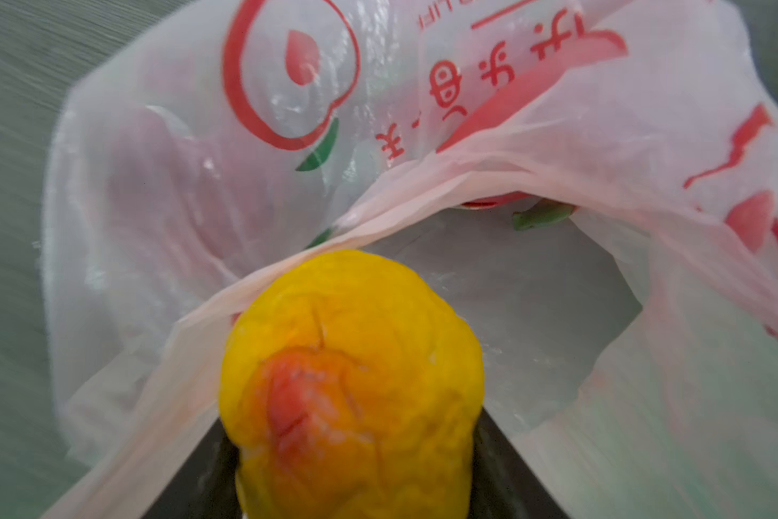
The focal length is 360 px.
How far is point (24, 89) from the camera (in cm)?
24.9
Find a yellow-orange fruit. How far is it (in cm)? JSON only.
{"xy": [351, 374], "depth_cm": 7.0}
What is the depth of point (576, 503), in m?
0.197
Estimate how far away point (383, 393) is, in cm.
6.9
